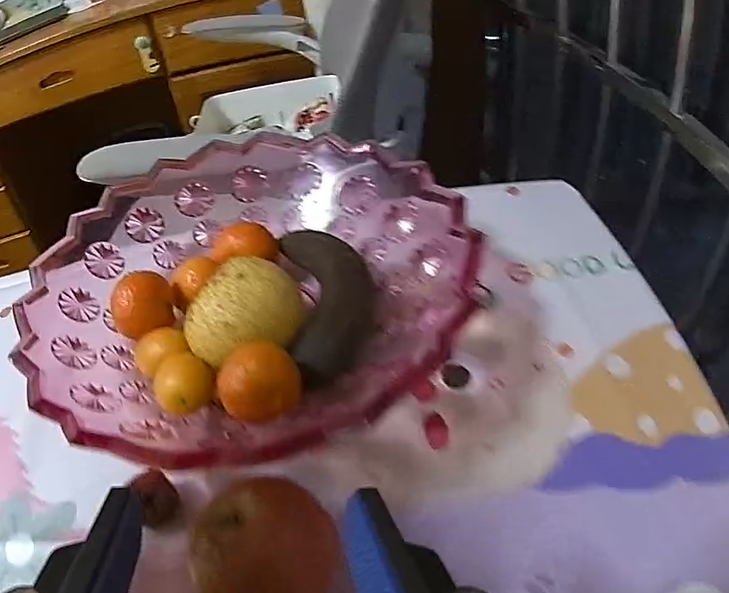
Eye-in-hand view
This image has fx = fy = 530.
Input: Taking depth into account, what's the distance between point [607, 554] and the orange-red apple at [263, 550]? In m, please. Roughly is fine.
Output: 0.17 m
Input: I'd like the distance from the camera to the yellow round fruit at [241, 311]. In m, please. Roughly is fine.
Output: That's 0.26 m.
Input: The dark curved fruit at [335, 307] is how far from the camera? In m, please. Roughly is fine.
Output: 0.29 m from the camera.
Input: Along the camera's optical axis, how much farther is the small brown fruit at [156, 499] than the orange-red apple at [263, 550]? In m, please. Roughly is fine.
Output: by 0.05 m
